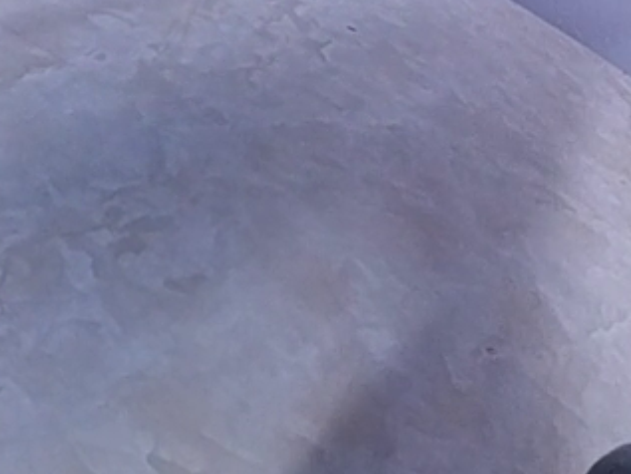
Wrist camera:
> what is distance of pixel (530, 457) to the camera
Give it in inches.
7.0
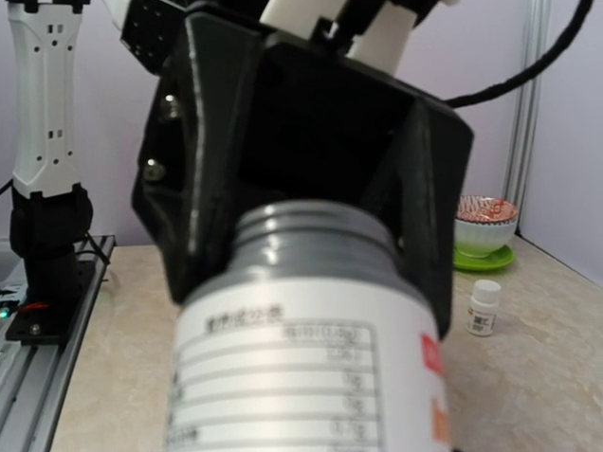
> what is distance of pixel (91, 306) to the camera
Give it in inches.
21.7
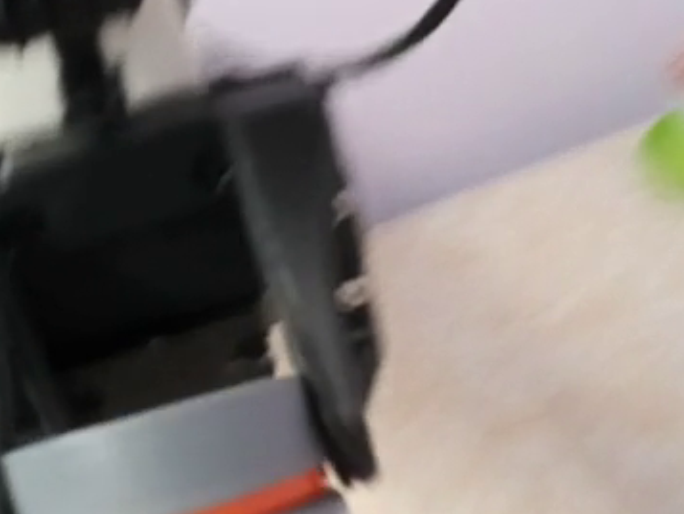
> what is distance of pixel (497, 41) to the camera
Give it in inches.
32.0
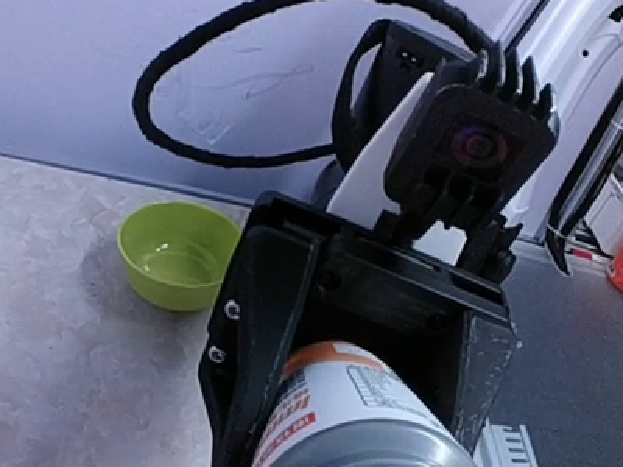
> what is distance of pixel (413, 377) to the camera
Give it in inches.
7.4
